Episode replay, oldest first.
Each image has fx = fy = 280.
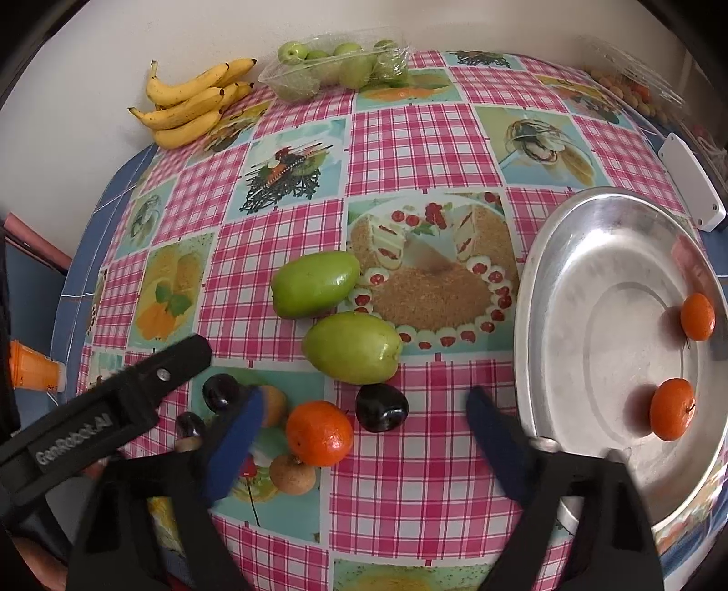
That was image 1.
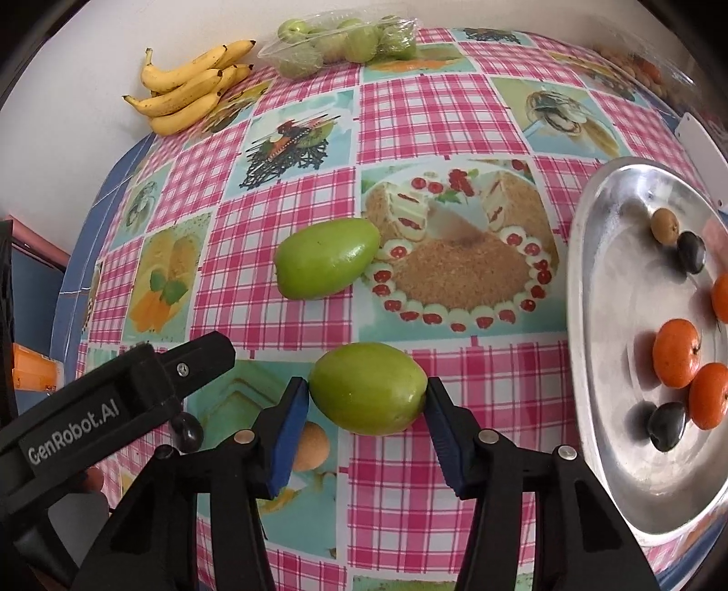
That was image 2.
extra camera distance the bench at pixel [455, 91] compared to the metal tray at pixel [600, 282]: 64 mm
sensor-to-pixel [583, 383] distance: 79 mm
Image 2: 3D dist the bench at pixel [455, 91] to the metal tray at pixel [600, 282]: 193 mm
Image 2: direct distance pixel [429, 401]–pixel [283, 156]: 213 mm
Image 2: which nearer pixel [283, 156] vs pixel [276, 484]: Pixel [276, 484]
